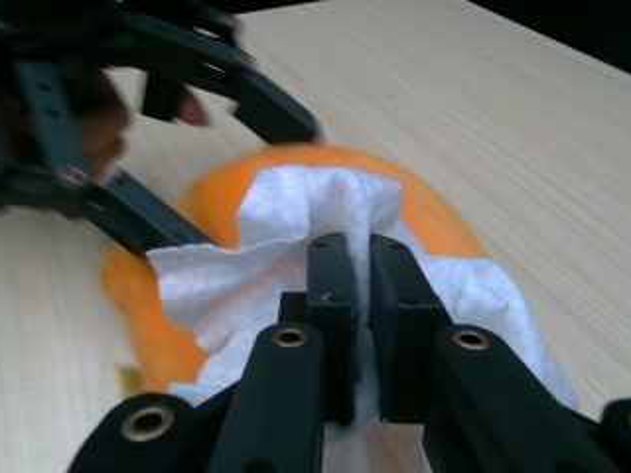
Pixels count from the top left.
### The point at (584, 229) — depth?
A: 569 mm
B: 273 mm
B

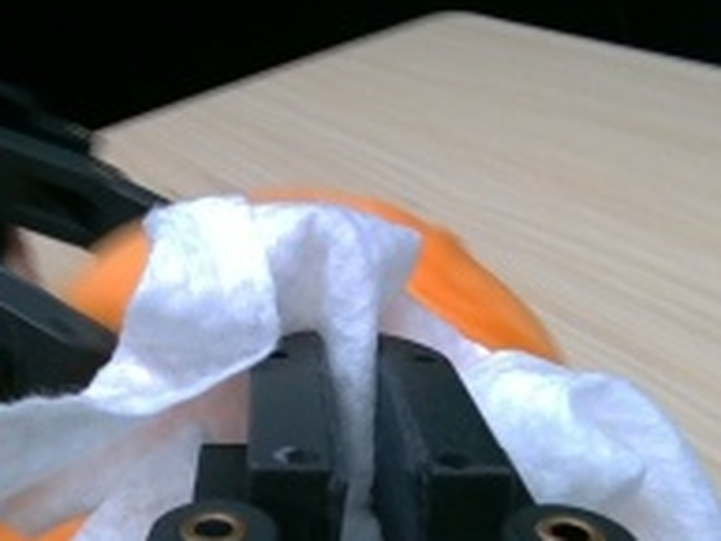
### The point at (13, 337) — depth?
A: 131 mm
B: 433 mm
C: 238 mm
A

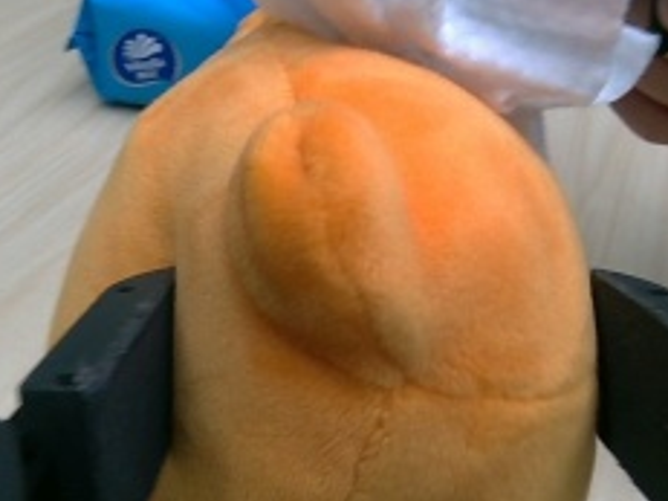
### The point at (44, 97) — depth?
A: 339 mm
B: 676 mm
A

